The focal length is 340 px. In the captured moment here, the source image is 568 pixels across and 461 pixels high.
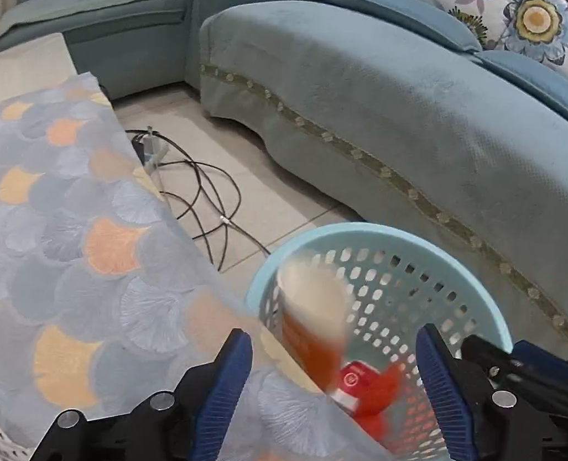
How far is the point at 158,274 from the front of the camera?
20.9 cm

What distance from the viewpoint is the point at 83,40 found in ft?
2.737

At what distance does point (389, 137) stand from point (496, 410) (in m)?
0.658

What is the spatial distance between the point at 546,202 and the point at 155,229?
58.0 cm

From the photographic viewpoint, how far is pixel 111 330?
0.176 m

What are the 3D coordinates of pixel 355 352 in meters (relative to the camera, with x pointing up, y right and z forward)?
(-0.187, 0.106, 0.487)

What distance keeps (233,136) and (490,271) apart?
85.1 cm

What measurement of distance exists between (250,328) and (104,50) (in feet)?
3.769

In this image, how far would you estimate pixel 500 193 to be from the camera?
0.517 meters

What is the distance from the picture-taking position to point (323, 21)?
762 mm

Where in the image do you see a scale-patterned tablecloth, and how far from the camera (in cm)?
[58,260], 20.4 cm

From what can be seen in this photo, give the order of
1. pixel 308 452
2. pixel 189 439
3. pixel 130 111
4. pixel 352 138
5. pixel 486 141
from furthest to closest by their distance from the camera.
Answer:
pixel 130 111
pixel 352 138
pixel 486 141
pixel 308 452
pixel 189 439

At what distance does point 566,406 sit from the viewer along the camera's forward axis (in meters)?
0.080

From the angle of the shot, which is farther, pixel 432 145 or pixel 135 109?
pixel 135 109

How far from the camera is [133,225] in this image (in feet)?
0.772

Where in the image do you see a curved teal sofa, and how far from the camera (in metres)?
(446, 148), 0.567 metres

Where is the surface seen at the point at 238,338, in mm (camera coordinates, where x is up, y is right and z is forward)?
(-38, -17, 116)

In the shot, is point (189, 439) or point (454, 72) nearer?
point (189, 439)

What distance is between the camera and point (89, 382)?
152 mm
